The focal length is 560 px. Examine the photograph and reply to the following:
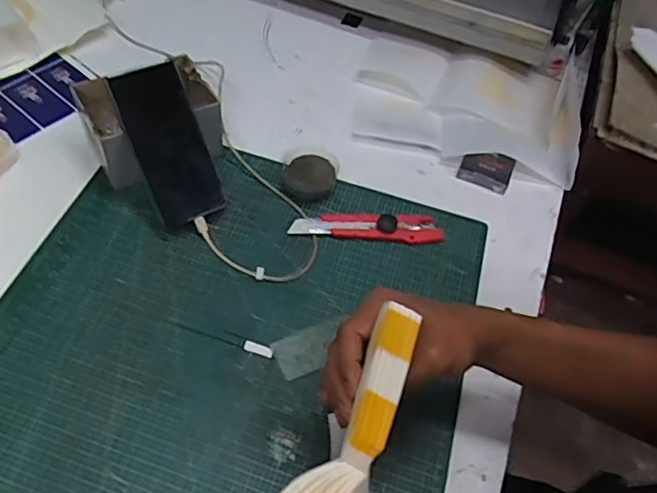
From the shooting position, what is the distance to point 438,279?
0.609 meters

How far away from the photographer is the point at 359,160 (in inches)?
28.12

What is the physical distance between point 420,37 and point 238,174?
376 mm

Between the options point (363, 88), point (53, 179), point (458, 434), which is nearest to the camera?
point (458, 434)

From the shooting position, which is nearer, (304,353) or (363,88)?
(304,353)

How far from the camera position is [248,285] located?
57.6cm

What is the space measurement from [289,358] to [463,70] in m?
0.544

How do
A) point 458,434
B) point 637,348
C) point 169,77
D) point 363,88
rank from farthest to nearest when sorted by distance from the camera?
point 363,88, point 169,77, point 458,434, point 637,348

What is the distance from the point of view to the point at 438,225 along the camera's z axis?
0.637 metres

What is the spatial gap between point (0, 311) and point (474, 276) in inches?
19.09

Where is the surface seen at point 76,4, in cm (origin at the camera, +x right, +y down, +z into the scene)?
(-37.7, -36.2, 82.0)

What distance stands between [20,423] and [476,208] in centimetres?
52.4

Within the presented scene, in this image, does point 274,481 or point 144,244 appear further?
point 144,244

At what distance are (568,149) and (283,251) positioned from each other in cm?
42.1

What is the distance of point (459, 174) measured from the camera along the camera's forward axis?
692mm

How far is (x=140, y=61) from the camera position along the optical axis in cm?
79.8

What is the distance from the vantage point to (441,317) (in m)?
0.415

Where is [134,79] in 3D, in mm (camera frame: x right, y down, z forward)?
(-200, -172, 568)

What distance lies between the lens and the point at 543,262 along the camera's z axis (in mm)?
635

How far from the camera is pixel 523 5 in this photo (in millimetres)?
761

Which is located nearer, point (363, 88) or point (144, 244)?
point (144, 244)

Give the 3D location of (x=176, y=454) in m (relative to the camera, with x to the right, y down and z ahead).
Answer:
(-0.128, 0.176, 0.468)

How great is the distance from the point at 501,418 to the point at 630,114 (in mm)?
372
